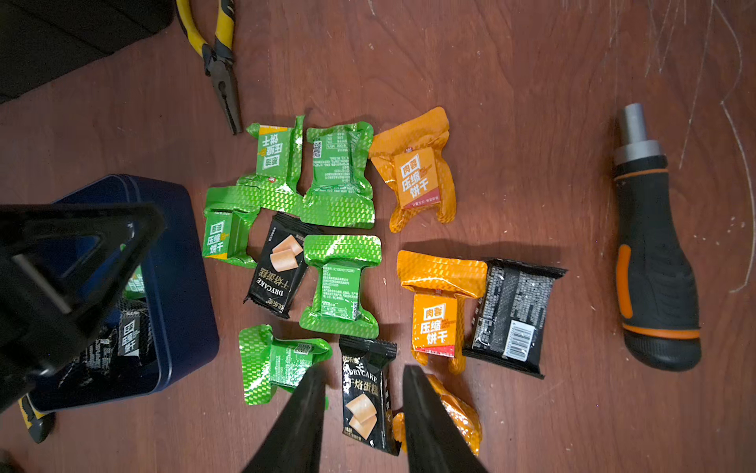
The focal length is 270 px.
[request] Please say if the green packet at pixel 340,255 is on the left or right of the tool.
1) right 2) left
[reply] 2) left
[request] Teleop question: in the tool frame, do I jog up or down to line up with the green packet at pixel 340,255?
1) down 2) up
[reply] 1) down
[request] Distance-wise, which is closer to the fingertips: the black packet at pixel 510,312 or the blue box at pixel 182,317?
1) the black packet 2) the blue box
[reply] 1) the black packet
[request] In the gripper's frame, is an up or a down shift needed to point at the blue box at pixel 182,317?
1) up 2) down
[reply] 2) down
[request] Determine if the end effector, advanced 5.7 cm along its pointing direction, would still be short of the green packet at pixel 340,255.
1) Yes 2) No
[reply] 1) Yes
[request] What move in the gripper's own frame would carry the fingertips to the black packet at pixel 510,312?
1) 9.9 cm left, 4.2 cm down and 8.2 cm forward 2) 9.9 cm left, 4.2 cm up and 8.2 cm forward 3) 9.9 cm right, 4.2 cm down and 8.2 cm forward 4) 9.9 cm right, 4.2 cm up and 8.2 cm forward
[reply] 3) 9.9 cm right, 4.2 cm down and 8.2 cm forward
